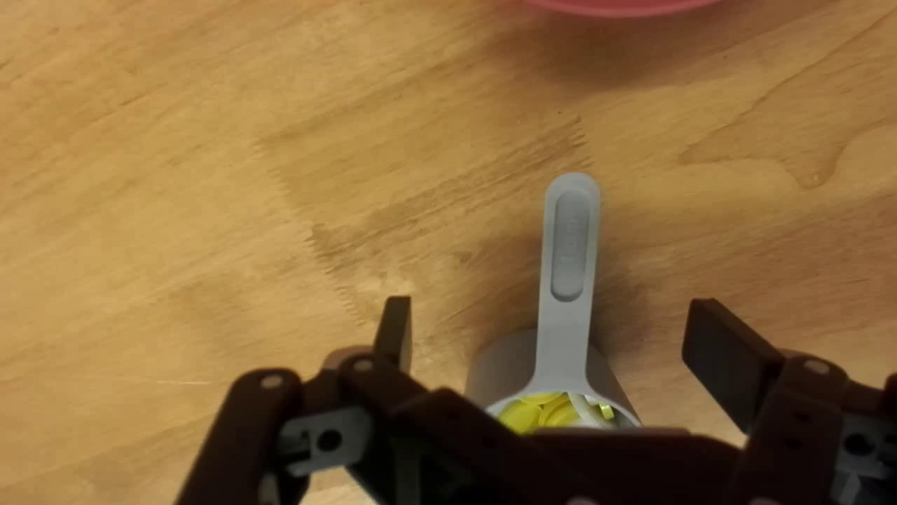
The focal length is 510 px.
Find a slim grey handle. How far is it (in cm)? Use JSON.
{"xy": [571, 197], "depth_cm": 17.1}
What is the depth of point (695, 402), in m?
0.273
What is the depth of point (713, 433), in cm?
28.2
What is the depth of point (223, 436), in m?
0.092
